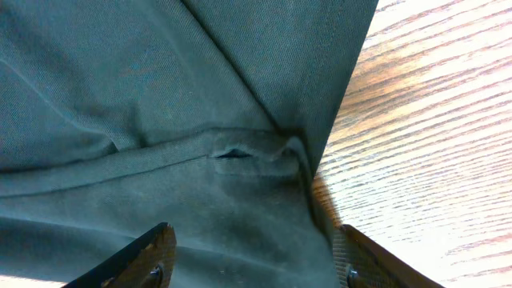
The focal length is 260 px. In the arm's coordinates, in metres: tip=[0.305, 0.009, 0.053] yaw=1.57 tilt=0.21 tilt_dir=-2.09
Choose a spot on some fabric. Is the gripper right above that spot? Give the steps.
Fabric: pixel (171, 97)
Where the gripper would land: (272, 171)
Gap right in the picture ~ -0.062 m
Gap up in the picture ~ 0.040 m
Picture right, in the arm's axes = (cos(yaw), sin(yaw)) = (cos(1.57), sin(1.57)) = (0.001, 1.000)
Picture up, in the arm's axes = (-sin(yaw), cos(yaw)) = (-1.000, 0.001)
Move = gap right * picture right + gap up * picture up = -0.062 * (0.001, 1.000) + 0.040 * (-1.000, 0.001) = (-0.040, -0.062) m
Target = tip + move = (0.305, 0.009) + (-0.040, -0.062) = (0.265, -0.053) m
Distance to move = sqrt((-0.040)**2 + (-0.062)**2) = 0.074 m
Lined up (within 0.02 m)? 0.074 >= 0.02, so no
